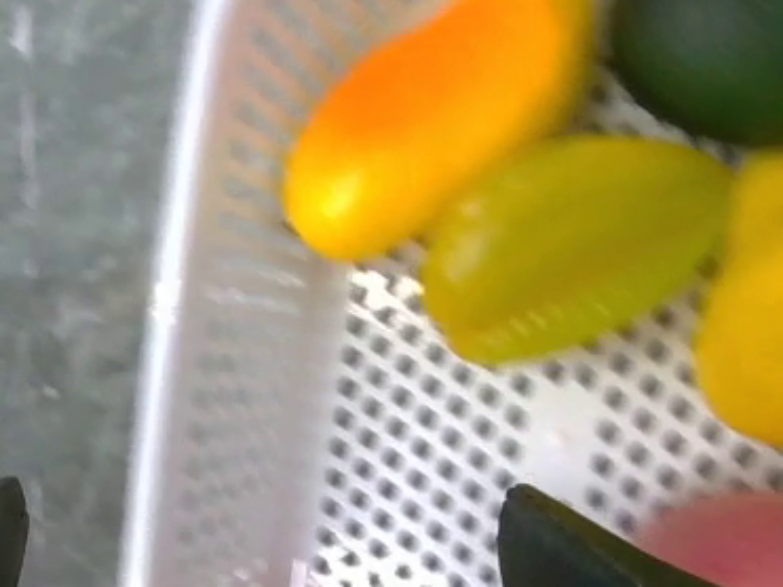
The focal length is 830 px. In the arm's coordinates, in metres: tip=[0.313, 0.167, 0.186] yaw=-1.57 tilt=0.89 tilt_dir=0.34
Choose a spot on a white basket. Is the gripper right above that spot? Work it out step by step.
White basket: pixel (174, 535)
Going straight down, the gripper lands at: (454, 428)
Offset right in the image ≈ -0.077 m
Offset up in the image ≈ -0.032 m
Image right, in the arm's axes = (cos(yaw), sin(yaw)) = (cos(-1.57), sin(-1.57)) = (0.001, -1.000)
Image up, in the arm's axes = (-sin(yaw), cos(yaw)) = (1.000, 0.001)
Move = offset right × image right + offset up × image up = -0.077 × (0.001, -1.000) + (-0.032) × (1.000, 0.001) = (-0.032, 0.077) m
Target = tip + move = (0.313, 0.167) + (-0.032, 0.077) = (0.281, 0.244) m
Length of the move = √((-0.032)² + 0.077²) = 0.083 m
Lined up (within 0.02 m)? 0.083 ≥ 0.02, so no
